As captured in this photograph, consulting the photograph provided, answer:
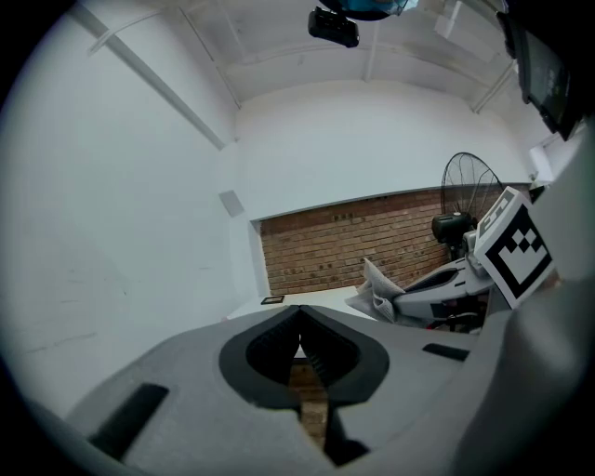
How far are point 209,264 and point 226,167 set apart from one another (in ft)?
2.634

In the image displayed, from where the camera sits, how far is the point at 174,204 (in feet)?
2.014

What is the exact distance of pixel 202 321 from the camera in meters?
0.632

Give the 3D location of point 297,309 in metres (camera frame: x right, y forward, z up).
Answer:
(0.000, 0.097, -0.054)

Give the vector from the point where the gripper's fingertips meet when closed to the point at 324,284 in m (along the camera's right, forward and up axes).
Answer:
(0.236, 1.078, -0.372)

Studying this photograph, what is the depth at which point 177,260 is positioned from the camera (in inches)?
23.07

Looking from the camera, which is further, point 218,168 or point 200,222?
point 218,168

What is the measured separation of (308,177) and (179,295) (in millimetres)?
1206

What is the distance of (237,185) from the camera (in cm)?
108.1

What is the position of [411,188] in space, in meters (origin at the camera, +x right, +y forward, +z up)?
(0.994, 0.985, 0.427)

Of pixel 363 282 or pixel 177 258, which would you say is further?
pixel 363 282

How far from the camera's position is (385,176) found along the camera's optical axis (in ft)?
3.373

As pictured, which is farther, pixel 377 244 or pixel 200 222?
pixel 377 244

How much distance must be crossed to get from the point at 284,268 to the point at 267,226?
1.416ft

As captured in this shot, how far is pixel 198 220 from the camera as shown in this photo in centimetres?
79.0

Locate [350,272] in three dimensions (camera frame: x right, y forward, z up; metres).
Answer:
(0.469, 1.159, -0.314)

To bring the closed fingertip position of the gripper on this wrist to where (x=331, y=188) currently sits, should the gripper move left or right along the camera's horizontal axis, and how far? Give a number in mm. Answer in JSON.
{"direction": "right", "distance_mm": 273}

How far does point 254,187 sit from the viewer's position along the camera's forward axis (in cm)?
120.6

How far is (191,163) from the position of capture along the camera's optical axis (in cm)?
76.2

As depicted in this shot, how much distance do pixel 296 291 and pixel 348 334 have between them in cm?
124.7

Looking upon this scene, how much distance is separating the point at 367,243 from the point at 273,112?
1702 millimetres

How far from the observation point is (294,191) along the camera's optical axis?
1.147 metres

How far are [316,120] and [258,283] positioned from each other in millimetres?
1655

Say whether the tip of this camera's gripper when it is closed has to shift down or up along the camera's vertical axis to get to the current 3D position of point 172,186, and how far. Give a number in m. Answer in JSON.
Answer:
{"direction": "up", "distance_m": 0.338}

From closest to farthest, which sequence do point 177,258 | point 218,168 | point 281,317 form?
point 281,317 < point 177,258 < point 218,168

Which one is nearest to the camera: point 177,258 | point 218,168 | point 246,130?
point 177,258

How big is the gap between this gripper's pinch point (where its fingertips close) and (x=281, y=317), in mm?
31
